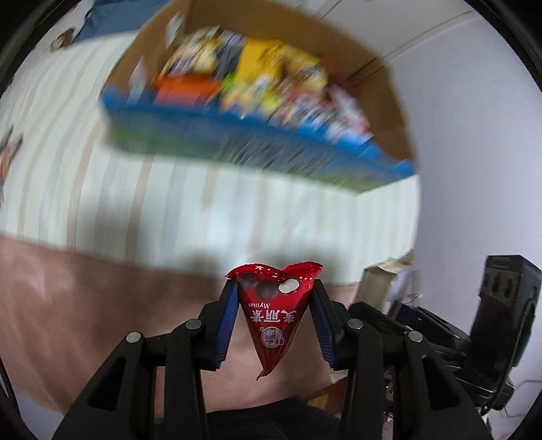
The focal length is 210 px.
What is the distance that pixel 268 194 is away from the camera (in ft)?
0.784

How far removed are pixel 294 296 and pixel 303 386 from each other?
272 millimetres

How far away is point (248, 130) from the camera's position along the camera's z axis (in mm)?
152

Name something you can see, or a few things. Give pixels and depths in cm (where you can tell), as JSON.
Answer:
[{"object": "striped cream sheet", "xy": [169, 202], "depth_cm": 19.4}, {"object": "white wall", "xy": [474, 152]}, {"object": "cookie packet", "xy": [273, 307], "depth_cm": 10.0}, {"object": "pink-brown blanket", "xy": [84, 304]}]

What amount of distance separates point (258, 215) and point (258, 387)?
0.242 m

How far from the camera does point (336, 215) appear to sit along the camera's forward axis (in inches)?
10.75

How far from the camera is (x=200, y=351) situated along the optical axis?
0.215 ft

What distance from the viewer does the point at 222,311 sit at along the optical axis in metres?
0.087

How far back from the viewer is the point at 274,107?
21.3 cm

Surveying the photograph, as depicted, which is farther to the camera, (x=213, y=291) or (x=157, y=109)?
(x=213, y=291)

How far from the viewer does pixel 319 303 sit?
0.094m

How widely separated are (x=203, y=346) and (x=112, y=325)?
0.195m

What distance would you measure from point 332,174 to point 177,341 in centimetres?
23.2

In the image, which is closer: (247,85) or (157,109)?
(157,109)

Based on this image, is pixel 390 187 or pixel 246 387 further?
pixel 390 187

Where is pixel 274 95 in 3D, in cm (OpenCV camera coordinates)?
(0.1, -16.1, 21.3)

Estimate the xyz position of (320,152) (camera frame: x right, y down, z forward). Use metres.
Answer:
(0.045, -0.074, 0.185)

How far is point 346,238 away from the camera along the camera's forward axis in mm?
280
